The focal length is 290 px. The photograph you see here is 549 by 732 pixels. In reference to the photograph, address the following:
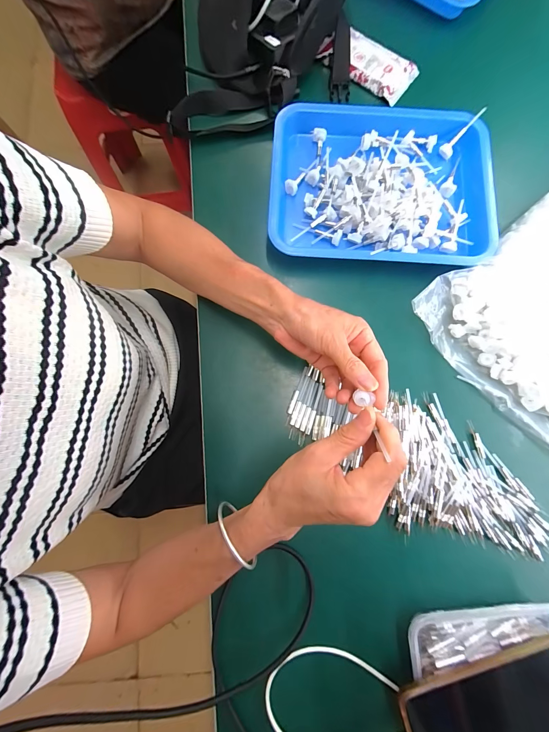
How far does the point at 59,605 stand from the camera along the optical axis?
0.243 meters

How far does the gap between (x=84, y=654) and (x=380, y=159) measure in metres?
0.621

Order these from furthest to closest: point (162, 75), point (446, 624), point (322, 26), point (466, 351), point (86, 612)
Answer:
point (162, 75)
point (322, 26)
point (466, 351)
point (446, 624)
point (86, 612)

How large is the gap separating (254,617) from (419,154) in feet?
2.033

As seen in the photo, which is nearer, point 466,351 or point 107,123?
point 466,351

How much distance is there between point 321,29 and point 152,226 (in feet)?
1.252

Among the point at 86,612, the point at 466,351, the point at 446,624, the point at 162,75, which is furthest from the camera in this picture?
the point at 162,75

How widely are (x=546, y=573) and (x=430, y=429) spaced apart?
0.193m

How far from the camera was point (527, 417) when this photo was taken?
0.342 metres

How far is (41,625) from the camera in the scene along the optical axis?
228 millimetres

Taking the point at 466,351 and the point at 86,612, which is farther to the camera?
the point at 466,351

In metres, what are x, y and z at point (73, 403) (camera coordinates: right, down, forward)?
(-0.180, 0.033, 0.258)

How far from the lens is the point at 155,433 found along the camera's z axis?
0.419 m

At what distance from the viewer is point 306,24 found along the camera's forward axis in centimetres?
37.5

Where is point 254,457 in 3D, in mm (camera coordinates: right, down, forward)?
(-23, 105, 331)

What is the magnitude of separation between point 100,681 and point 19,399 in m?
1.289

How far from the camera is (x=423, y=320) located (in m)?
0.347

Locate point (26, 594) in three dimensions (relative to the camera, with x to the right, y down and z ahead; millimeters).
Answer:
(-202, 186, 235)

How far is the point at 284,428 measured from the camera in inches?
13.31

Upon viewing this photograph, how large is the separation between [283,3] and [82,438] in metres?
0.595

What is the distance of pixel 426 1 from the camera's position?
17.66 inches

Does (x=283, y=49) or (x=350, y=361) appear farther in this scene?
(x=283, y=49)

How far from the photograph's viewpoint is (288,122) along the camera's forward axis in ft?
1.287
